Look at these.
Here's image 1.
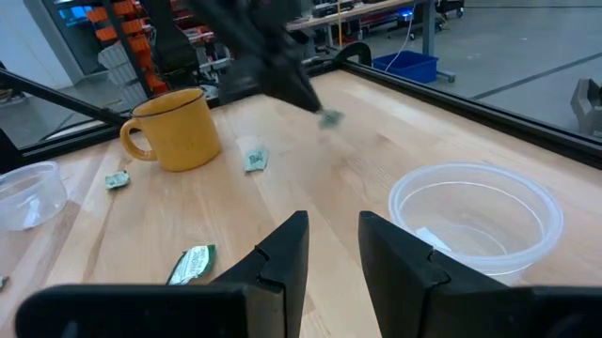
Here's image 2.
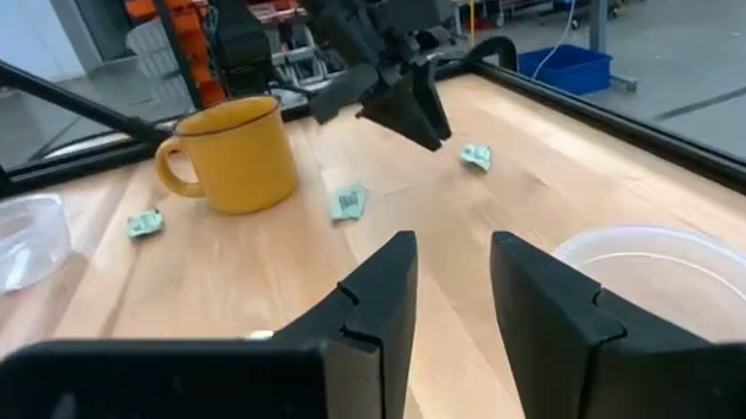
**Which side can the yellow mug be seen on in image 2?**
Left.

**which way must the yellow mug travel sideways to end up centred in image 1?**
Right.

